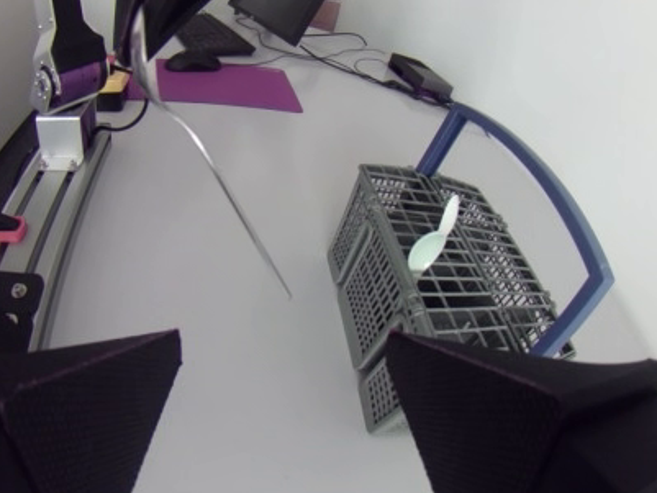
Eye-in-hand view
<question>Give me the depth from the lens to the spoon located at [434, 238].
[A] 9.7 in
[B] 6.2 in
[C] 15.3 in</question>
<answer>A</answer>
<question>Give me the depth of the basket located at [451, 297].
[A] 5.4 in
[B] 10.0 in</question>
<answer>B</answer>
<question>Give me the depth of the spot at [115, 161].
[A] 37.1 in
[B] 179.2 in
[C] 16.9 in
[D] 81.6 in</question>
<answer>C</answer>
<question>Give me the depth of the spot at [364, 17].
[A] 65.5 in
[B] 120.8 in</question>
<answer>A</answer>
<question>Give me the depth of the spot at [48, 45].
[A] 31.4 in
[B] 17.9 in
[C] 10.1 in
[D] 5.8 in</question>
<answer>C</answer>
